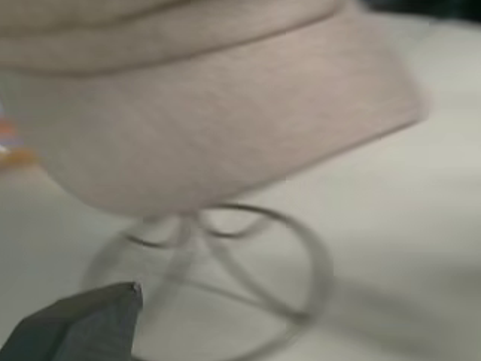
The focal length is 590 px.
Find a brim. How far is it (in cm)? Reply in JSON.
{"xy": [182, 136], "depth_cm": 17.9}
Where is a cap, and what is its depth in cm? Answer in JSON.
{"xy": [177, 46], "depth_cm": 17.5}
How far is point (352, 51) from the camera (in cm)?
19.2
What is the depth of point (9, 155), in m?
0.46
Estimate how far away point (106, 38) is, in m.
0.17
